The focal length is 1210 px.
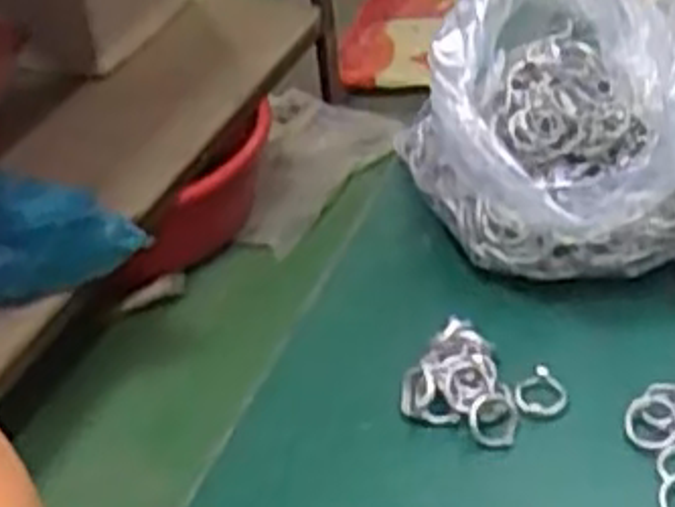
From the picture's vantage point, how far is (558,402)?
1.593 feet

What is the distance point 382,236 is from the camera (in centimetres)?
59.4

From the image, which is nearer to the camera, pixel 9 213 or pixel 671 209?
pixel 671 209

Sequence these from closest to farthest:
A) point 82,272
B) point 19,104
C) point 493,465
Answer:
point 493,465 → point 82,272 → point 19,104

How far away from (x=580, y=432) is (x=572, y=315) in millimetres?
68

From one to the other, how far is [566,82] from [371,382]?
15.9cm

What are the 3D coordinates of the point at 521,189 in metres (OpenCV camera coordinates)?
(0.078, -0.027, 0.508)

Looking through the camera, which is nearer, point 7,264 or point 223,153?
point 7,264

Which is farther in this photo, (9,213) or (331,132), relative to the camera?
(331,132)

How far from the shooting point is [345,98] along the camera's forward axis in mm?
1983

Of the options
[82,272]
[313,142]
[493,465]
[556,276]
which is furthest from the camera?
[313,142]

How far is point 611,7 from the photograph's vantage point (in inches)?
21.72

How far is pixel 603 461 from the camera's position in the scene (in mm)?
462

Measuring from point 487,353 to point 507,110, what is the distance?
0.400 ft

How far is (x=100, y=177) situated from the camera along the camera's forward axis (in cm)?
164.3

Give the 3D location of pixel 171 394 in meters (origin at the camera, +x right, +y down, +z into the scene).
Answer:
(-0.210, 0.180, 1.595)

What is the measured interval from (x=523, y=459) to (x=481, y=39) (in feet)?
0.66

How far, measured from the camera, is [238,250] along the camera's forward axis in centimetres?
169.6

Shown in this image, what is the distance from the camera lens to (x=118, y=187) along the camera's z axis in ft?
5.39

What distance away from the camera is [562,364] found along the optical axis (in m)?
0.50

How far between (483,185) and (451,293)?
2.27 inches

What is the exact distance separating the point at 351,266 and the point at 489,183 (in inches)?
3.41

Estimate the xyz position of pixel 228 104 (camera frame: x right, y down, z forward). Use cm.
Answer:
(-15.4, -21.1, 173.8)
